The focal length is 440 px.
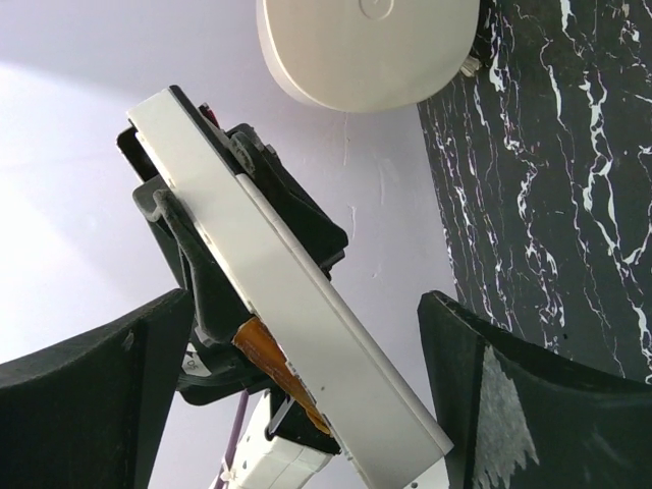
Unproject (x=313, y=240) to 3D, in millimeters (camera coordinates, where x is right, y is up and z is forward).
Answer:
(-6, 2, 196)

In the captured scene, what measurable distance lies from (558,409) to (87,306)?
2.508 ft

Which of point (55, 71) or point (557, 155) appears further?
point (55, 71)

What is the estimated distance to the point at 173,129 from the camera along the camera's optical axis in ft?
0.503

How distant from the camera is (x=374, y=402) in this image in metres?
0.107

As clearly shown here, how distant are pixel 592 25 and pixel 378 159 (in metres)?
0.433

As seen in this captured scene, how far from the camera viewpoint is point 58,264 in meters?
0.704

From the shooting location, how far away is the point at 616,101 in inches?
13.26

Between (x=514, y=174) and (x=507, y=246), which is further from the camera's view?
(x=507, y=246)

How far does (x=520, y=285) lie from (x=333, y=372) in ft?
1.534

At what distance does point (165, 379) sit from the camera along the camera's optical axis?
0.419 feet

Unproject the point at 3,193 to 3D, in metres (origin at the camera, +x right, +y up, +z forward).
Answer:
(-0.520, 0.083, 0.706)

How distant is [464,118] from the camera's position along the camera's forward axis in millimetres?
595

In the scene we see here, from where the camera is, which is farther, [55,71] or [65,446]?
[55,71]

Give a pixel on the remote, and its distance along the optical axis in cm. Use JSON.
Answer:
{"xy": [281, 286], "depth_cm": 12.3}

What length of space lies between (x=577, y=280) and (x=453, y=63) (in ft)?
0.885

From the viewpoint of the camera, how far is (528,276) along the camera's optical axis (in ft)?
1.641

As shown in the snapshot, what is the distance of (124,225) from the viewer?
0.716 m
